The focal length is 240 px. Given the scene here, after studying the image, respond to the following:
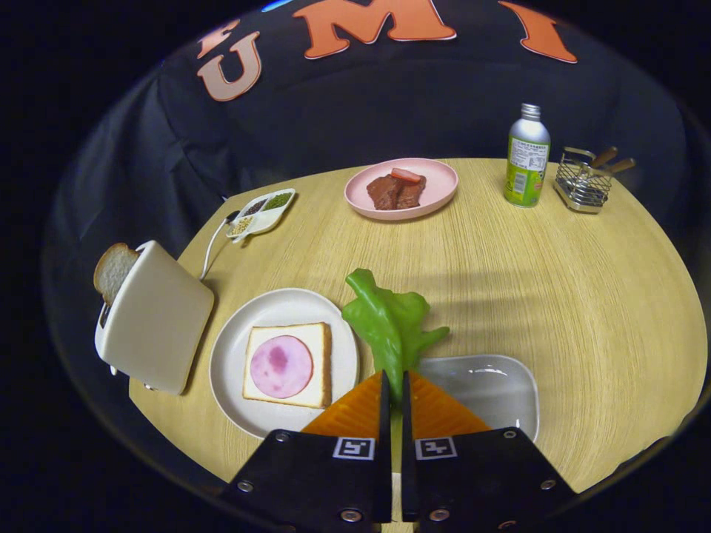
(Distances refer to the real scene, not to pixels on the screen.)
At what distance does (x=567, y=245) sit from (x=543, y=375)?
0.21 metres

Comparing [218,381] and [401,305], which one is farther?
[218,381]

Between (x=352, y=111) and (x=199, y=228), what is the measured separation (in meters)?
0.80

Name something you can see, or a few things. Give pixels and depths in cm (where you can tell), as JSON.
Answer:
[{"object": "bread", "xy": [320, 348], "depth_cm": 23.2}, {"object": "plate", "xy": [227, 363], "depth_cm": 25.9}, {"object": "toaster", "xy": [153, 318]}, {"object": "leafy greens", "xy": [390, 326], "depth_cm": 14.9}]

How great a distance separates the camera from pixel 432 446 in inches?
2.26

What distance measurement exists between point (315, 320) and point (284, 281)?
0.396ft

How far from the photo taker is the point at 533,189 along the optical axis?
0.27 metres

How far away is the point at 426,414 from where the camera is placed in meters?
0.09

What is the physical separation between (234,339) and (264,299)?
77 millimetres

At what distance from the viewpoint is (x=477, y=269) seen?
267 millimetres

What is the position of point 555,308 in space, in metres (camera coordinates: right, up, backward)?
(0.216, -0.051, -0.195)

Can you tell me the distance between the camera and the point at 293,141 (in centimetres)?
63.9

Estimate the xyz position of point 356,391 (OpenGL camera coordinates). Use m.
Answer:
(-0.002, -0.077, -0.115)

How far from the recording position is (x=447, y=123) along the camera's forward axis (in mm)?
457

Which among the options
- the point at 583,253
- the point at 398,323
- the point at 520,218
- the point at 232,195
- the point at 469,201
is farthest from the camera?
the point at 232,195

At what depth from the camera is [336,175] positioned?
574 mm

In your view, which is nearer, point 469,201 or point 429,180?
point 469,201

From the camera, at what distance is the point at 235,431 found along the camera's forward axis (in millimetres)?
207
